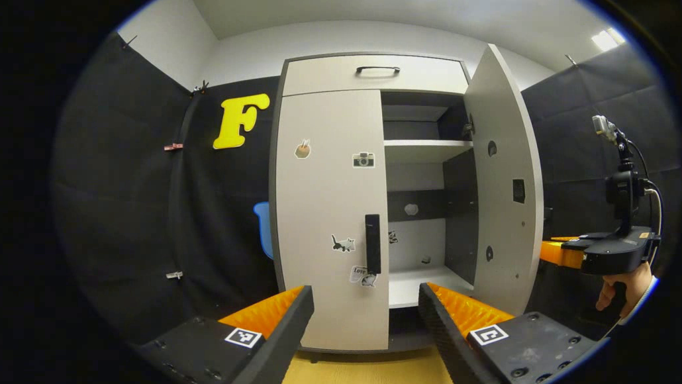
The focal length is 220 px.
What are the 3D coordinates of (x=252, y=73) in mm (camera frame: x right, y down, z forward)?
(-571, -830, 1043)

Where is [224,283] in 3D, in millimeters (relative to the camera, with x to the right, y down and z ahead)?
(-606, 525, 875)

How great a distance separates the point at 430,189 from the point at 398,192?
0.122m

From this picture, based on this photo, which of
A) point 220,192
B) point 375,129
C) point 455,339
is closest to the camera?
point 455,339

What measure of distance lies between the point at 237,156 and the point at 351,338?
92.7 centimetres

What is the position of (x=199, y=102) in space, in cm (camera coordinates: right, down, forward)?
(-82.6, -57.1, 91.1)

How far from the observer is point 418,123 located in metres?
0.718

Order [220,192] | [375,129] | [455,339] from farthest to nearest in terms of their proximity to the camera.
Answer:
1. [220,192]
2. [375,129]
3. [455,339]

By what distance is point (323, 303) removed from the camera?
456mm

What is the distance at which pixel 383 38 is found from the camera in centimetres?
103.5

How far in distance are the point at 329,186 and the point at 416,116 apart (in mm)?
447

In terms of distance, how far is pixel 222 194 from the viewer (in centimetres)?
88.6

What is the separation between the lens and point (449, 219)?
65.7 cm

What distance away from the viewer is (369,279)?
0.446 meters

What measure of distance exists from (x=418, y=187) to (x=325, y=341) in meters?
0.650

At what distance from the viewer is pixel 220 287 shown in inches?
34.35

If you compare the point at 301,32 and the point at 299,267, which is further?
the point at 301,32

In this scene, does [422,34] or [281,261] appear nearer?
[281,261]

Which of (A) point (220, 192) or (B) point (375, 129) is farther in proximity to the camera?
(A) point (220, 192)

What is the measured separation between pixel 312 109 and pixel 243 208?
63.4cm

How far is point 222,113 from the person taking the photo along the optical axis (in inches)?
35.89

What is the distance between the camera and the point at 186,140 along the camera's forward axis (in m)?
0.884

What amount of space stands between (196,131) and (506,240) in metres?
1.333
